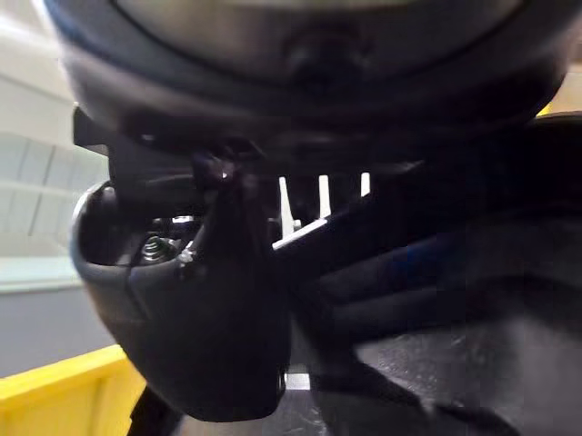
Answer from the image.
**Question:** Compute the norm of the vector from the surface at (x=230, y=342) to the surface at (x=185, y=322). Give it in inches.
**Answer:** Looks like 0.4 in.

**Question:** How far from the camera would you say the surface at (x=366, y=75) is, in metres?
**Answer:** Somewhere near 0.045 m.

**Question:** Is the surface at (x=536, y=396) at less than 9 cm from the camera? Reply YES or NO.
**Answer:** YES

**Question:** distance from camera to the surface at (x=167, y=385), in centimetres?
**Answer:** 6.6 cm, roughly.

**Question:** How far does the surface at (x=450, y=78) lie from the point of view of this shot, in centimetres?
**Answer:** Around 4.6 cm.

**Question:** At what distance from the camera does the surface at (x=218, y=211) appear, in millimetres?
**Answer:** 58 mm or so.

